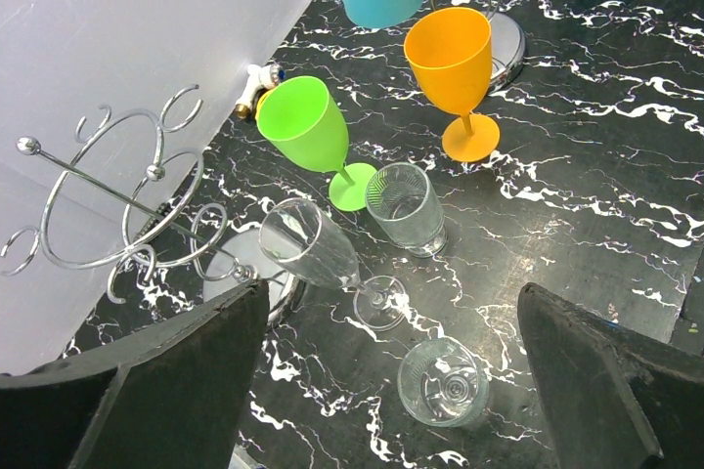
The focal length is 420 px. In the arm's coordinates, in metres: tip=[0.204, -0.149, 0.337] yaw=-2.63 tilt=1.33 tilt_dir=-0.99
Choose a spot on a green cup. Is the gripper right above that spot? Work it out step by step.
Green cup: at (294, 106)
Going straight down, the gripper lands at: (478, 379)
Error right in the image ≈ -0.166 m
Error up in the image ≈ 0.280 m
Image right, in the arm's axes = (cos(yaw), sin(yaw)) = (cos(-2.63), sin(-2.63)) = (-0.872, -0.490)
Image up, in the arm's axes = (-sin(yaw), cos(yaw)) = (0.490, -0.872)
Move = error right · image right + error up · image up = -0.166 · (-0.872, -0.490) + 0.280 · (0.490, -0.872) = (0.282, -0.163) m
New position = tip + move = (0.204, -0.149) + (0.282, -0.163) = (0.486, -0.312) m
Distance to move = √(0.282² + (-0.163)²) = 0.326 m
Lined up (within 0.02 m)? 0.326 ≥ 0.02, so no
